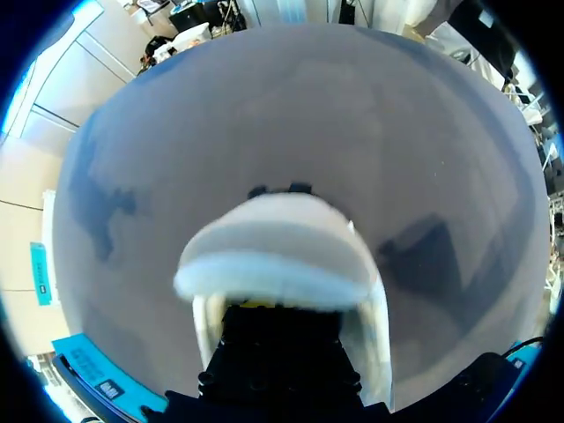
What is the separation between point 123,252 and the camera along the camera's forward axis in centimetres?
17.7

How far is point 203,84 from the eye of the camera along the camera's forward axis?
187 millimetres

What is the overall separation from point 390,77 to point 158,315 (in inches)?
15.80

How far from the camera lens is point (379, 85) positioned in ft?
0.501

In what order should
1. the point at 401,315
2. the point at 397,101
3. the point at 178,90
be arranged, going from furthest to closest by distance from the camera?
the point at 178,90 > the point at 397,101 > the point at 401,315

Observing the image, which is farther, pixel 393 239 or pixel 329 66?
pixel 329 66

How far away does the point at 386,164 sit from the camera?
143 millimetres

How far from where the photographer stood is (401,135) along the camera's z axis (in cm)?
14.4

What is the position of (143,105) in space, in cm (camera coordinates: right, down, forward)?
(-23.0, -18.6, 20.6)

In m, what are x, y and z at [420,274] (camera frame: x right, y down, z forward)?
(0.127, 0.053, 0.128)

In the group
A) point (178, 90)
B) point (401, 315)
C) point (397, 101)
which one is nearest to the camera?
point (401, 315)

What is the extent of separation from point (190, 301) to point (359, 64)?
33.3 cm

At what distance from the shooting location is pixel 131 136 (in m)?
0.199

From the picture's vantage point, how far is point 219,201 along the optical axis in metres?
0.162

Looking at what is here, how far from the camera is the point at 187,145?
0.577 feet

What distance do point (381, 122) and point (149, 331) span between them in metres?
0.363

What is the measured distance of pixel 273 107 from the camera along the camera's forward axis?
0.166 m

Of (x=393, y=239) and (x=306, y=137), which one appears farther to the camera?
(x=306, y=137)

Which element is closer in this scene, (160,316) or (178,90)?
(160,316)

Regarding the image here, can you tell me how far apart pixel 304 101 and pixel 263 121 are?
4.7cm

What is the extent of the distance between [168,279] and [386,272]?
0.209 metres

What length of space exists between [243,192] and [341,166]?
8.7cm

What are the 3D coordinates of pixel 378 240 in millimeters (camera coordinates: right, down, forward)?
(81, 20, 138)
